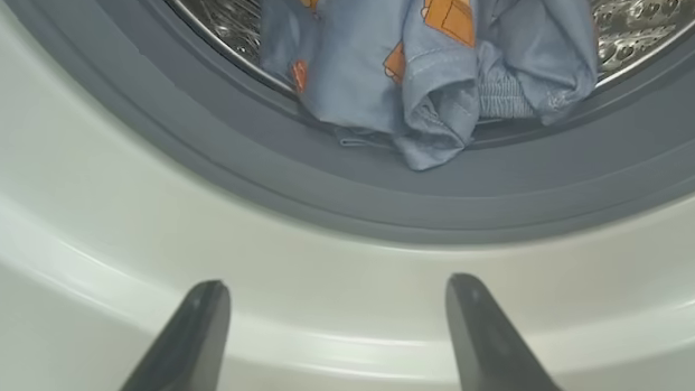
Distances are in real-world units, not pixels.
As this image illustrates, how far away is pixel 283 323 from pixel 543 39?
0.183 m

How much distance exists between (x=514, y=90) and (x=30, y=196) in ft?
0.724

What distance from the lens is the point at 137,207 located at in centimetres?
22.9

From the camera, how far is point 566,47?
0.840 feet

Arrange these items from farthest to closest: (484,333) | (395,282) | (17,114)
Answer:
1. (395,282)
2. (17,114)
3. (484,333)

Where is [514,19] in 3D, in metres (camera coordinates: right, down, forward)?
(0.081, -0.086, 0.267)

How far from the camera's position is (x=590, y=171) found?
0.227 meters

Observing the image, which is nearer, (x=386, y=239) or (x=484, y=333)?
(x=484, y=333)

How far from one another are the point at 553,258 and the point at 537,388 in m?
0.184

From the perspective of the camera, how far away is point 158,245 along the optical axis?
0.243 meters

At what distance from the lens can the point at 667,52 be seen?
0.262 metres

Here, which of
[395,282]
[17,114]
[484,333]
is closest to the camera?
[484,333]

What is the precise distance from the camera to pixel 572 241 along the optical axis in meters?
0.243

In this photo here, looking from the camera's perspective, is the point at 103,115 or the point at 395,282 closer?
the point at 103,115

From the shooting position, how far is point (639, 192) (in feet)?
0.737

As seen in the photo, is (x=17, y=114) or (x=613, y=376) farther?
(x=613, y=376)

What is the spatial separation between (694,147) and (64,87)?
0.237m

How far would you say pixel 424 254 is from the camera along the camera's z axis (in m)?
0.248

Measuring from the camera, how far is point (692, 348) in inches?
10.39

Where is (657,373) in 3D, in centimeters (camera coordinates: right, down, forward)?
(15.9, 9.2, 27.9)

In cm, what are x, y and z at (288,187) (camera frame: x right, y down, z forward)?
(-2.5, -0.3, 22.9)

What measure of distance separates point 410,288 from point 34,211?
166mm

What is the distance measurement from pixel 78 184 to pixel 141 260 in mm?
45
